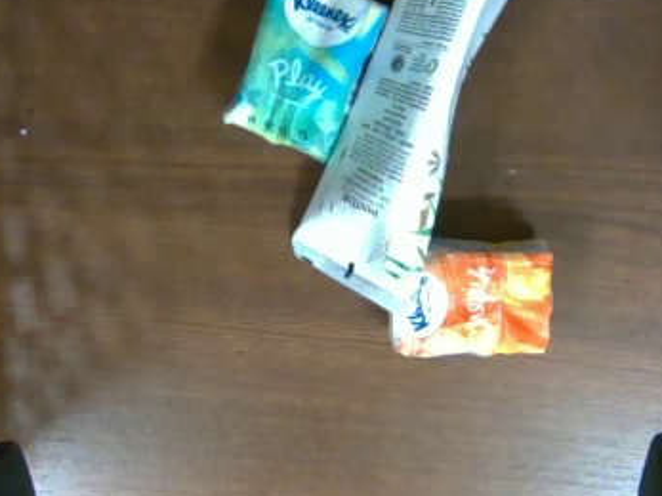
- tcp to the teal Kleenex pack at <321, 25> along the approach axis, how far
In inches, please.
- Approx. 8.4 in.
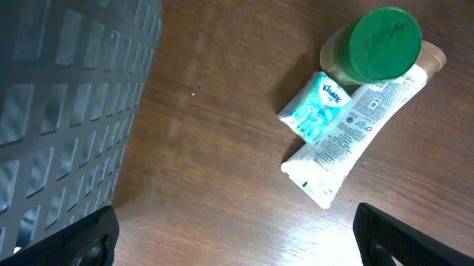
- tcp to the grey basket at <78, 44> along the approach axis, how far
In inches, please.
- Approx. 2.2 in.
